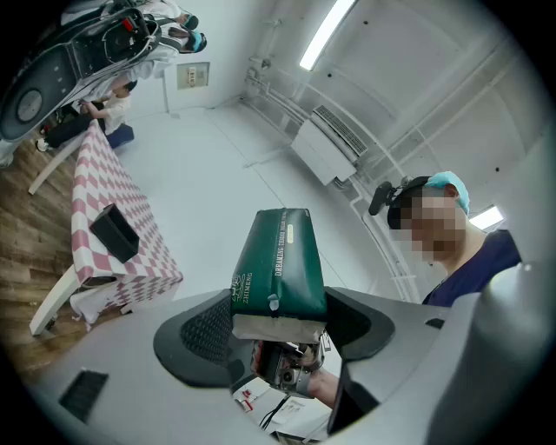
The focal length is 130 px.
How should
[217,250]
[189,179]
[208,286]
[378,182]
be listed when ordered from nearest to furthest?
[208,286]
[217,250]
[189,179]
[378,182]

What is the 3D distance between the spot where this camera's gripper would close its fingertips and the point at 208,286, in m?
1.25

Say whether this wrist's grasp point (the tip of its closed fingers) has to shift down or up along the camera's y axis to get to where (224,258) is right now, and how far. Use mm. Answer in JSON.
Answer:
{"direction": "down", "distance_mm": 282}

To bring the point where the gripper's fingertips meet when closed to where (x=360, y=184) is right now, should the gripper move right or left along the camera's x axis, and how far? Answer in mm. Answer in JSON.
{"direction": "right", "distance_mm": 1084}

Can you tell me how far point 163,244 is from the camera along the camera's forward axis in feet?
3.19

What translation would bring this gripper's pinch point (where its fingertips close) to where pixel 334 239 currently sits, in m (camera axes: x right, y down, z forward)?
(0.793, 0.163, 1.646)

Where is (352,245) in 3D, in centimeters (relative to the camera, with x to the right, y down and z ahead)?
(113.5, 32.8, 183.8)

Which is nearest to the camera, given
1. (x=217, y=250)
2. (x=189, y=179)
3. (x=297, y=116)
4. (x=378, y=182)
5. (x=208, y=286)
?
(x=208, y=286)

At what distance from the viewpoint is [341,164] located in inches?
59.83

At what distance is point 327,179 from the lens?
5.830ft

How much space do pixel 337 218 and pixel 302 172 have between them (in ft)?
3.05

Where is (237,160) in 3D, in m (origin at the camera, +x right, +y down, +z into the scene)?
(-0.568, -0.896, 1.688)

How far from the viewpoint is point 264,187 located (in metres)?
1.67

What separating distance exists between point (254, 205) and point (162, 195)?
1.09 metres

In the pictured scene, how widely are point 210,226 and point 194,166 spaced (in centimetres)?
86.9

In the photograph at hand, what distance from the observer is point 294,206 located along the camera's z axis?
5.631ft

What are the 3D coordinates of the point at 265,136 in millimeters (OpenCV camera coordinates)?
(-230, -1601, 2108)

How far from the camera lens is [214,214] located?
1.32 metres

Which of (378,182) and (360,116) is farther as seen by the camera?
(378,182)

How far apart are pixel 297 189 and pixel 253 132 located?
1353 mm

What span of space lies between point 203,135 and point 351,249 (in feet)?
9.49

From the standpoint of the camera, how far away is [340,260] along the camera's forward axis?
1.66 m

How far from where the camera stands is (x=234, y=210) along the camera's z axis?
55.60 inches

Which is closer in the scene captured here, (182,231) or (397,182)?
(182,231)

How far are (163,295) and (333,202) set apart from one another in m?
2.44

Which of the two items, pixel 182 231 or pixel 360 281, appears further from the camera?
pixel 360 281

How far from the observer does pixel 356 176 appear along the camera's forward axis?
1.55 meters
